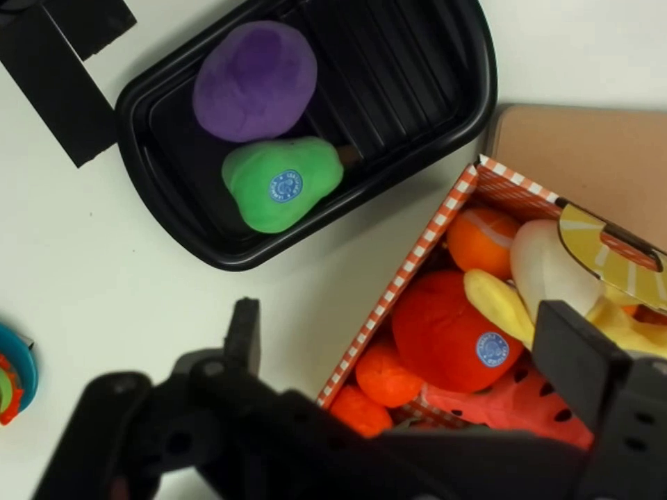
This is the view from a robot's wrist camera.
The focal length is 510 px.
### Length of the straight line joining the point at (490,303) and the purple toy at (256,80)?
approx 18.9 centimeters

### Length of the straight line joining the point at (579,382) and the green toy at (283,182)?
approx 22.5 centimeters

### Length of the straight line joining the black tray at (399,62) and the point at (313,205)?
approx 11.6 centimeters

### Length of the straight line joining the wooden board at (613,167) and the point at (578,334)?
approx 27.7 centimeters

